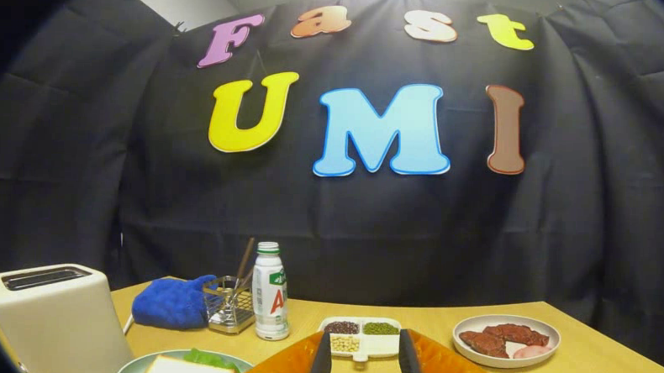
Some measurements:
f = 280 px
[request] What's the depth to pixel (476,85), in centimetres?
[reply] 69.7
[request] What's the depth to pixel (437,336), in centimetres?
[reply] 42.7
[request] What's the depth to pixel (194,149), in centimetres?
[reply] 86.7
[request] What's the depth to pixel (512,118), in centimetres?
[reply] 65.9
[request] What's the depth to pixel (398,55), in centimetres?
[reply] 77.4
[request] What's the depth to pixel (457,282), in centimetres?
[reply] 63.6
